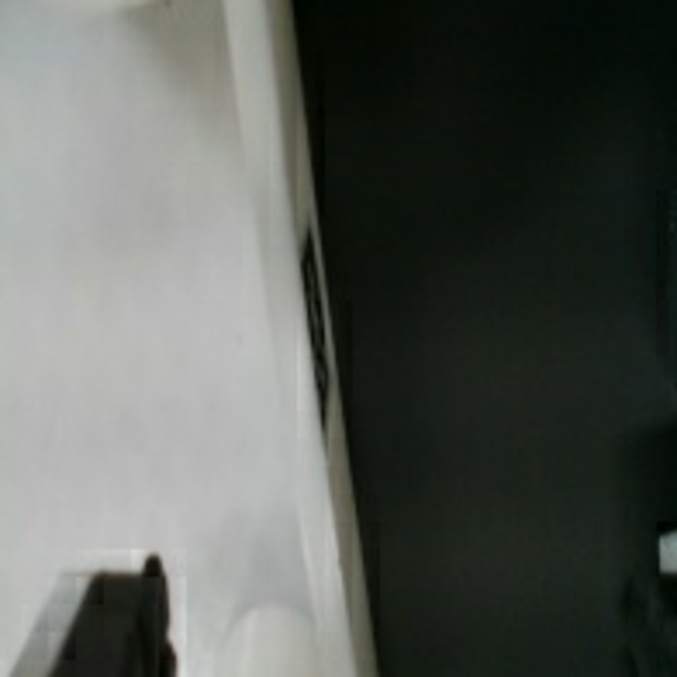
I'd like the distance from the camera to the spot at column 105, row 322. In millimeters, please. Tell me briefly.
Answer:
That's 125 millimeters.
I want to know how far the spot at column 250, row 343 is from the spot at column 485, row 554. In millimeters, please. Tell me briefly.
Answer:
I get 65 millimeters.
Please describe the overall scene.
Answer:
A pale, smooth surface with a raised edge fills the left side, and a very dark area fills most of the right. There is a narrow dark marking or slot along the pale edge, and a dark shape at the bottom left. The picture is blurry, so it is hard to say exactly what the objects are.
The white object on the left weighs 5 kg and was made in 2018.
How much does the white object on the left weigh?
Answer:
The white object on the left weighs 5 kg.
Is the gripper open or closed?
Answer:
Can't tell from this view
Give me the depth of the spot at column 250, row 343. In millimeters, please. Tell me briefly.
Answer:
124 millimeters, roughly.
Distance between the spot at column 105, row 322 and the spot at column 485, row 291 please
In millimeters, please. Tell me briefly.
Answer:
Around 86 millimeters, point to point.
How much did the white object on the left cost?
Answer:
The photo can't tell me that
